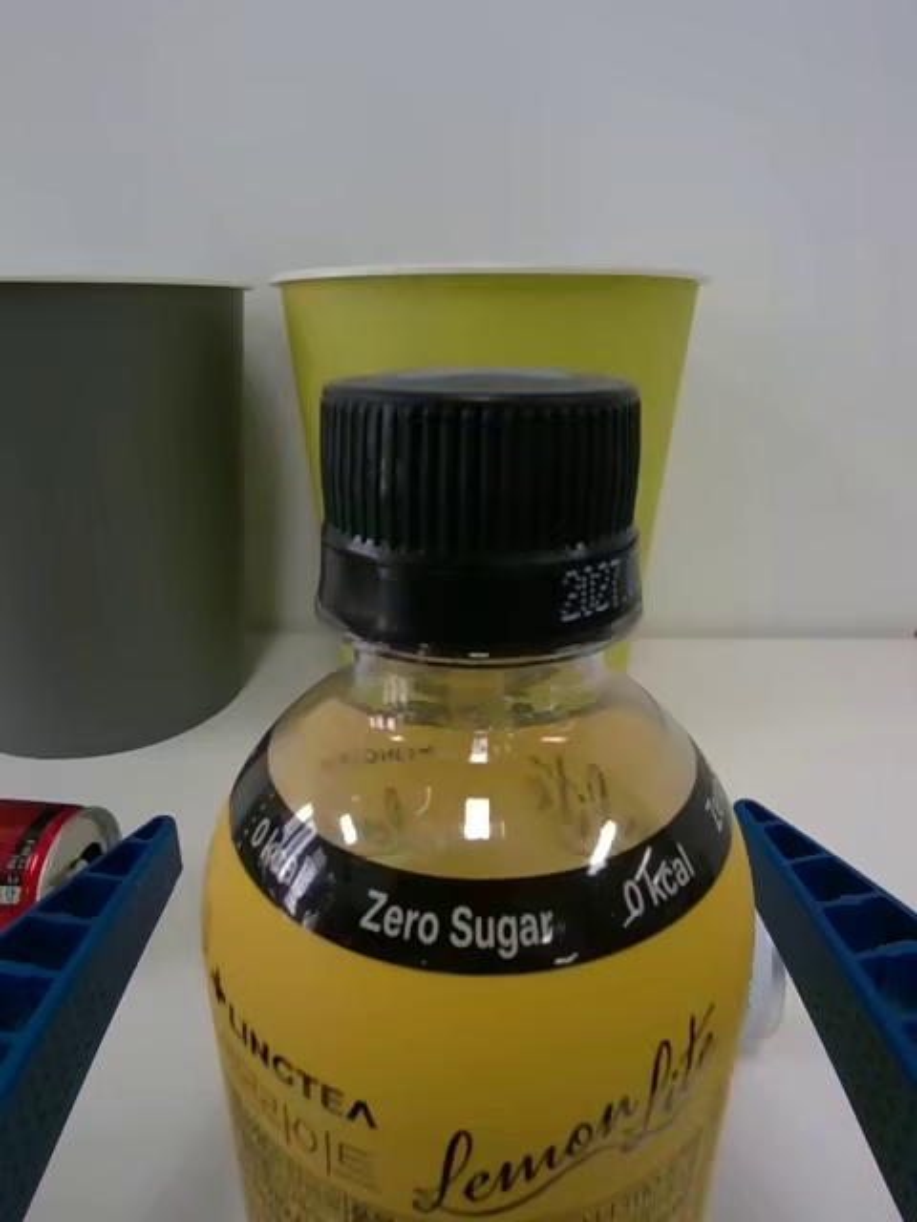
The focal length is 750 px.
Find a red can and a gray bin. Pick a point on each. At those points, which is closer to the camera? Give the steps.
Red can: at (42, 852), depth ≈ 24.7 cm
Gray bin: at (121, 514), depth ≈ 34.7 cm
Compare the depths: 24.7 < 34.7
Closer: red can
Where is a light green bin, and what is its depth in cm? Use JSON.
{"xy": [488, 321], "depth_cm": 27.8}
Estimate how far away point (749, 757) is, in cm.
39.0
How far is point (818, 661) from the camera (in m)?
0.496
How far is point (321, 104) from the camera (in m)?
0.399
